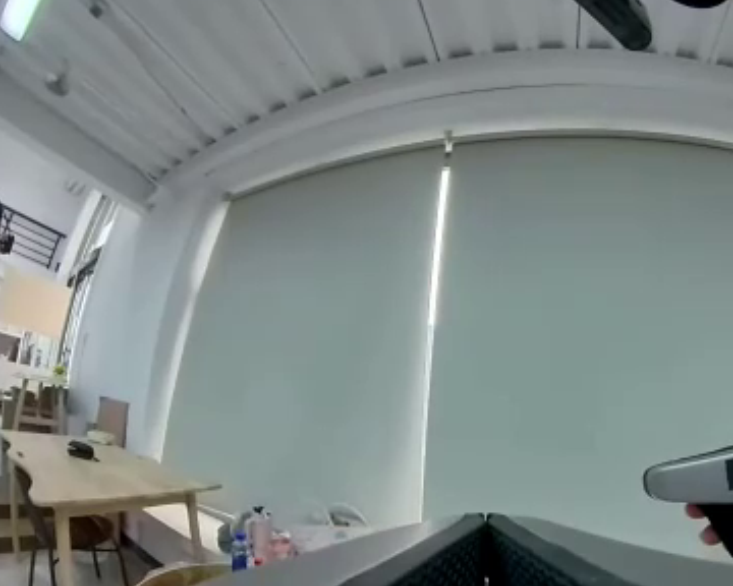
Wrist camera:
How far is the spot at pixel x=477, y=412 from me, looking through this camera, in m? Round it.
1.0 m
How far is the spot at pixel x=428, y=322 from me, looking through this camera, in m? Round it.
1.3 m
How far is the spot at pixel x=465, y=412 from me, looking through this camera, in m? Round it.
1.1 m
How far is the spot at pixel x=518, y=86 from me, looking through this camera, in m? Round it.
1.4 m
